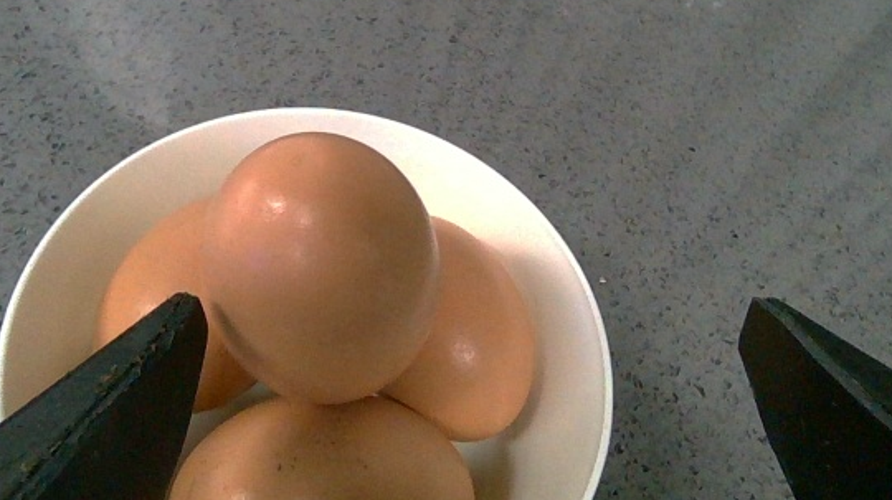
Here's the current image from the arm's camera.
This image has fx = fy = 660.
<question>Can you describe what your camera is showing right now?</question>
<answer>Several brown eggs sit in a white bowl on a speckled grey surface, with my two dark gripper fingers at the edges of the view.</answer>
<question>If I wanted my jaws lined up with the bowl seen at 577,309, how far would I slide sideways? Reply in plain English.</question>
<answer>Taken left-right from the claw, the bowl seen at 577,309 is located 3 cm right.</answer>
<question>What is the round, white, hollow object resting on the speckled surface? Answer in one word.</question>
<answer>Bowl</answer>
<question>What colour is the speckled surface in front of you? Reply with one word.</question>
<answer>Grey</answer>
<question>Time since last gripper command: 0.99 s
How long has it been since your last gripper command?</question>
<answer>0.99 seconds</answer>
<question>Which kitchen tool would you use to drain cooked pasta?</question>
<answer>A colander</answer>
